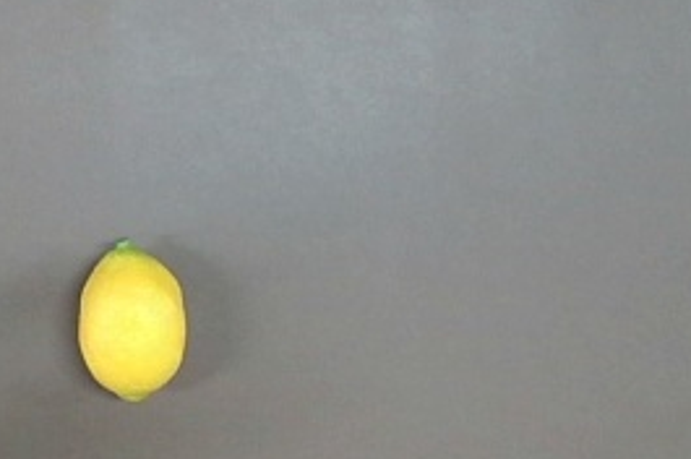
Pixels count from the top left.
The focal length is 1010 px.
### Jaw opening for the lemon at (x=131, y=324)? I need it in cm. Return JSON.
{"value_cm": 5.9}

